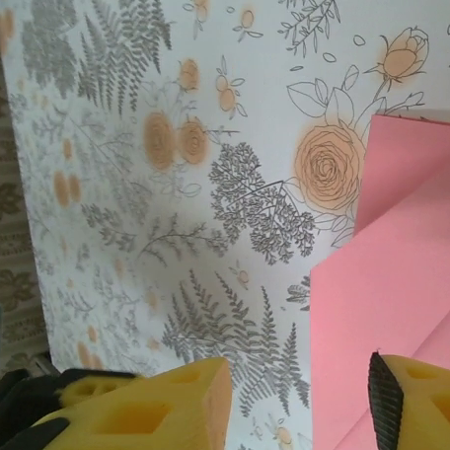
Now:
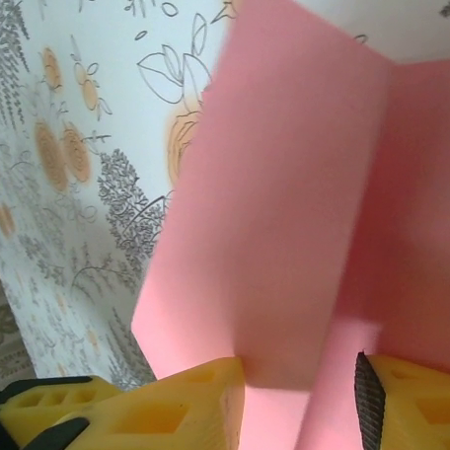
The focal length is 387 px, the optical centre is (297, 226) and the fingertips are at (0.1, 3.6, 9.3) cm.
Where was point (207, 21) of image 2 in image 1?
[360, 71]
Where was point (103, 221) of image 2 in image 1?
[205, 196]
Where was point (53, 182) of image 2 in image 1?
[154, 161]
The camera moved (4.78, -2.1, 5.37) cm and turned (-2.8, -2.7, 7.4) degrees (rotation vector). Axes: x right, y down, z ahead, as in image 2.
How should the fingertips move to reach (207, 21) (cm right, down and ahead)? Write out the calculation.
Match in image 1: (360, 71)
Lens distortion: small
Without the rotation = (360, 71) rotated by (2.8, 2.7, -7.4) degrees = (358, 39)
Parallax in x = 358 - 207 = 151 px
Pixels from centre = 358 - 297 = 61 px
Depth = (focal length * move right - pixels from centre * move ahead) / parallax = (387 * 4.78 - 61 * 5.37) / 151 = (1849.86 - 327.57) / 151 = 1522.29 / 151 = 10.1 cm
Right of the camera = (x - centre x) * depth / focal length = (207 - 297) * 10.1 / 387 = -2.3 cm
Down from the camera = (y - centre y) * depth / focal length = (21 - 226) * 10.1 / 387 = -5.4 cm
Offset = (right, down, depth) - fingertips = (-2.3, -5.4, 10.1) - (0.1, 3.6, 9.3) = (-2.4, -9.0, 0.8) cm
Between the fingers? no
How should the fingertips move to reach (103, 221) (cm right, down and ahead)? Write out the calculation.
Match in image 1: (205, 196)
Lens distortion: small
Without the rotation = (205, 196) rotated by (2.8, 2.7, -7.4) degrees = (219, 188)
Parallax in x = 219 - 103 = 116 px
Pixels from centre = 219 - 297 = -78 px
Depth = (focal length * move right - pixels from centre * move ahead) / parallax = (387 * 4.78 - (-78) * 5.37) / 116 = (1849.86 - (-418.86)) / 116 = 2268.72 / 116 = 19.6 cm
Right of the camera ≈ -10.0 cm
Down from the camera ≈ -0.3 cm
Offset = (right, down, depth) - fingertips = (-10.0, -0.3, 19.6) - (0.1, 3.6, 9.3) = (-10.1, -3.9, 10.3) cm
Between the fingers? no
